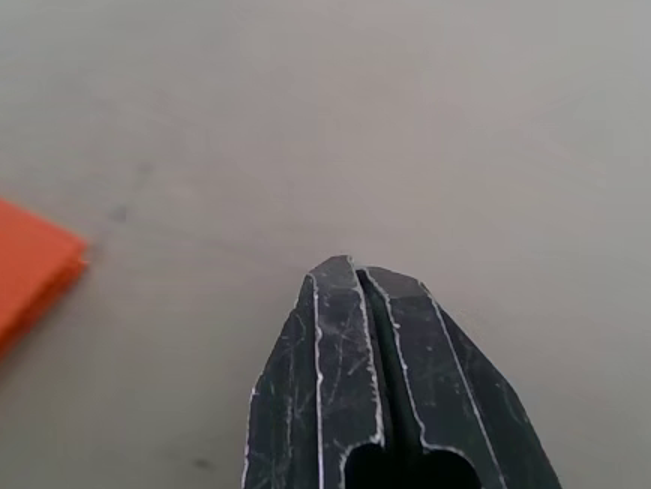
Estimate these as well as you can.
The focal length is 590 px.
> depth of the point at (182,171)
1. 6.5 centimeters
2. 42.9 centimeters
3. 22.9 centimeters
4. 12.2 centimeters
4. 12.2 centimeters
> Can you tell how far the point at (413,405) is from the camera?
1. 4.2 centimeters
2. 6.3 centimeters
2. 6.3 centimeters
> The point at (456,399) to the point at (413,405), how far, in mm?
5 millimeters
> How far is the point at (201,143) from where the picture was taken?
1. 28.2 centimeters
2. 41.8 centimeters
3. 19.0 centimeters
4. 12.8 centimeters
4. 12.8 centimeters
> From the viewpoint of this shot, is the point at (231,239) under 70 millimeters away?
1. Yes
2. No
2. No
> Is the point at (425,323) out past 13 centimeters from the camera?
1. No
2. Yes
1. No
